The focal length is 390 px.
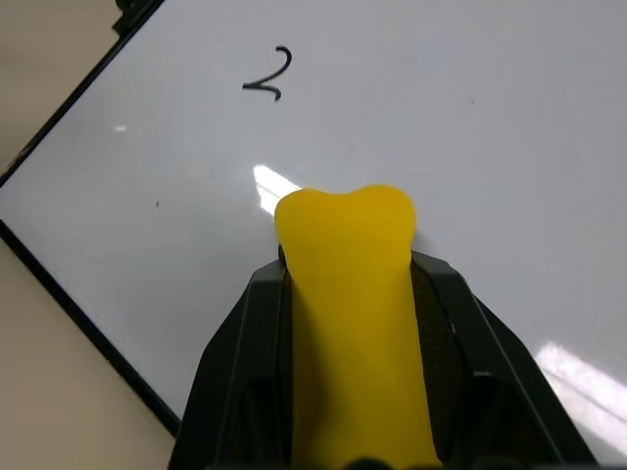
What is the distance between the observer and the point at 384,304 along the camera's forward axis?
0.089m

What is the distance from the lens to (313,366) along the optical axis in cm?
8.4

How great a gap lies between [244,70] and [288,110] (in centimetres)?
3.3

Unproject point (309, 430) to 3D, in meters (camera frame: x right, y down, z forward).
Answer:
(0.000, 0.041, 0.080)

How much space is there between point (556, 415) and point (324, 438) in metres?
0.043

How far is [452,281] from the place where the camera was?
79 millimetres

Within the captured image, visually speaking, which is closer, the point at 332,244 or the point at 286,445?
the point at 286,445

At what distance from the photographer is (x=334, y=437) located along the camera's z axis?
0.079 meters

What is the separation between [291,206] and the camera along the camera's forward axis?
100 mm

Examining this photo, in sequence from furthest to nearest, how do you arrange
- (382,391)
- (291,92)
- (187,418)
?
(291,92)
(382,391)
(187,418)

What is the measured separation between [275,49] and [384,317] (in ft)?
0.467

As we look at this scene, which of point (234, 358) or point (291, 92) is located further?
point (291, 92)

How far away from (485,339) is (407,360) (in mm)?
22

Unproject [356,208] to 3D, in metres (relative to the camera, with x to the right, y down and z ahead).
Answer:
(0.012, -0.007, 0.100)

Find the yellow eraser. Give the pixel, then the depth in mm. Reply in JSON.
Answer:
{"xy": [352, 314], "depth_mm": 88}

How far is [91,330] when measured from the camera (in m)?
0.152

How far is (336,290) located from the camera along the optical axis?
90mm

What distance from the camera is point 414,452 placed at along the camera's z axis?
77 millimetres
